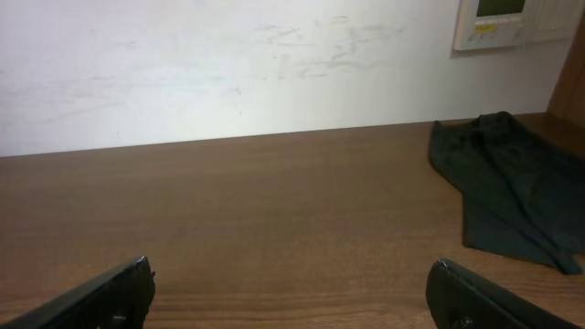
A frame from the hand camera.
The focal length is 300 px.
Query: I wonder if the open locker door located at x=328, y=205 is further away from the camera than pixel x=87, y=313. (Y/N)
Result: not in frame
Query: Does this frame include the pale wall? (Y/N)
Result: Y
Query: How distant is pixel x=159, y=291 from pixel x=257, y=272? In cm, please.
Result: 10.1 cm
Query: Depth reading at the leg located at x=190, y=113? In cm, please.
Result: not in frame
